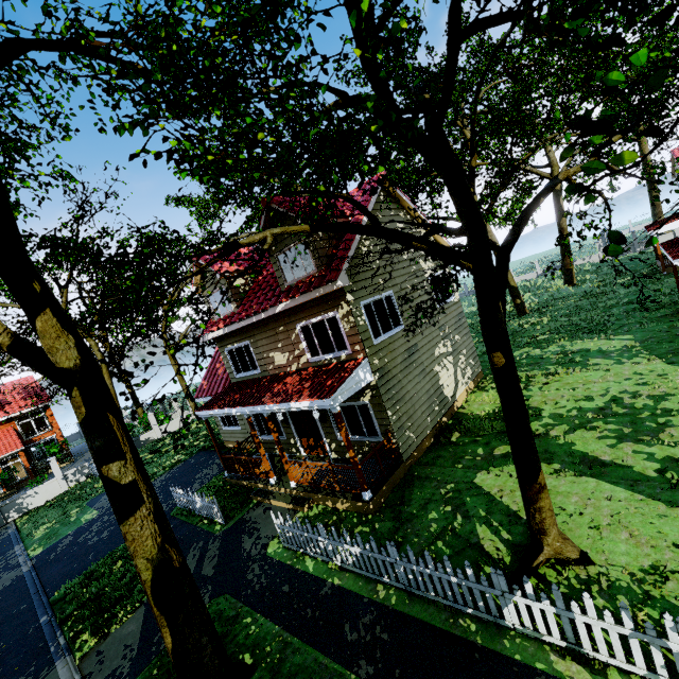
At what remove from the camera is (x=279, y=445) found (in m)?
11.3

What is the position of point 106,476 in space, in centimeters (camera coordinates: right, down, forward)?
(-405, 239, 591)

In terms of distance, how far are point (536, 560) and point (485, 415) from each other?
21.6 ft

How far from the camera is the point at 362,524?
9.00 m

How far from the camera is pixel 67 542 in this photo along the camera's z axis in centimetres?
1485

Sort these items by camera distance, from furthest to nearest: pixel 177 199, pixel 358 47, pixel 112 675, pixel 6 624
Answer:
pixel 177 199, pixel 6 624, pixel 112 675, pixel 358 47

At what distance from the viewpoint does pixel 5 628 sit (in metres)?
10.4

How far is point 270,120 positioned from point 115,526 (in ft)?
57.3

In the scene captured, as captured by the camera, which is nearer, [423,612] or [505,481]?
[423,612]

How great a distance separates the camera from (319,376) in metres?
10.6

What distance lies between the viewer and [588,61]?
85.7ft

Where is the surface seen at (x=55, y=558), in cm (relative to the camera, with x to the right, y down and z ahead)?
(-1155, 891, 1381)

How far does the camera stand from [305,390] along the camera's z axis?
1006 cm

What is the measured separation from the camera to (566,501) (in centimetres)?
736

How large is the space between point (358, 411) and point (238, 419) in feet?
30.7

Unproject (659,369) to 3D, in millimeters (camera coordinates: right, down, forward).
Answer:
(10725, 1014, 11383)

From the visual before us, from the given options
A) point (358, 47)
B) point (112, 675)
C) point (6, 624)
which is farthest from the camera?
point (6, 624)

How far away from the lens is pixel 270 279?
13297mm

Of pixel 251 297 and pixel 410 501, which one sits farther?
pixel 251 297

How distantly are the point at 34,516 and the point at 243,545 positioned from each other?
19146 mm

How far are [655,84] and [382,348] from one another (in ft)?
28.3

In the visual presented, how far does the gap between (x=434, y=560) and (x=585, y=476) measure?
406 centimetres

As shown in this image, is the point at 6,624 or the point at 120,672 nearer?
the point at 120,672
